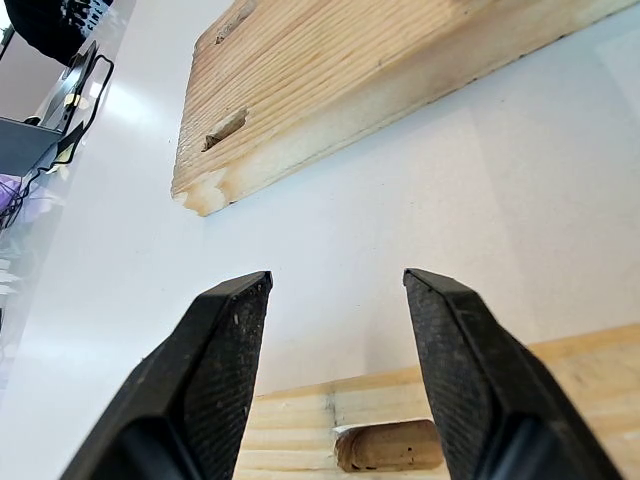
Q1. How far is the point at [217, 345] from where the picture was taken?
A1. 6.4cm

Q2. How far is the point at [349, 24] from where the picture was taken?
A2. 15.5cm

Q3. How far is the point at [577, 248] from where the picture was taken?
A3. 9.9cm

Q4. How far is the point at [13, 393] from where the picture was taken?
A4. 32.1cm

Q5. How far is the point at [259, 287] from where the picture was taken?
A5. 9.0cm

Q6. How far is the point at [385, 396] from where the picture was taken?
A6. 10.2cm

